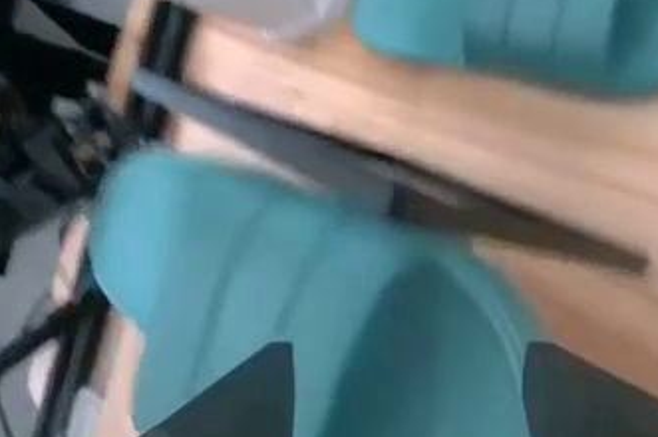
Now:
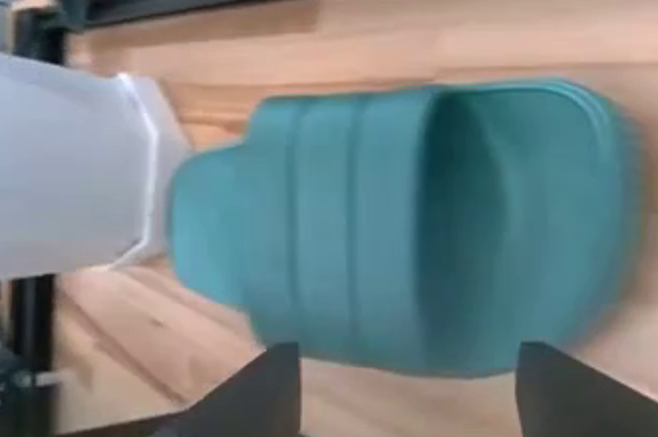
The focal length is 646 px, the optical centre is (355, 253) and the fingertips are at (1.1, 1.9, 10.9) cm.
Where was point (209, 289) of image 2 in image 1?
[386, 43]
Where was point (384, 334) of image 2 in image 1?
[575, 54]
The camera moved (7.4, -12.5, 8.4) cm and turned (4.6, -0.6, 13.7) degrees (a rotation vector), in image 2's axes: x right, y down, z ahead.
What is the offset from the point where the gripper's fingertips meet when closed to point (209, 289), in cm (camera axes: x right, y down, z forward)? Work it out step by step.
Same point in image 1: (386, 43)
Lens distortion: small
Corrected for the turn = (386, 43) rotated by (-4.6, 0.6, -13.7) degrees = (349, 96)
Disparity in y = 96 - 289 = -193 px
Pixels from centre = 96 - 253 = -157 px
Depth = (focal length · move down - pixels from centre · move ahead) / disparity = (646 · (-12.5) - (-157) · 8.4) / (-193) = (-8075 - (-1318.8)) / (-193) = -6756.2 / (-193) = 35.0 cm
Right of the camera = (x - centre x) · depth / focal length = (209 - 355) · 35.0 / 646 = -7.9 cm
Down from the camera = (y - centre y) · depth / focal length = (289 - 253) · 35.0 / 646 = 2.0 cm
From the fingertips = (right, down, depth) - fingertips = (-7.9, 2.0, 35.0) - (1.1, 1.9, 10.9) = (-9.0, 0.1, 24.1) cm
Between the fingers? no
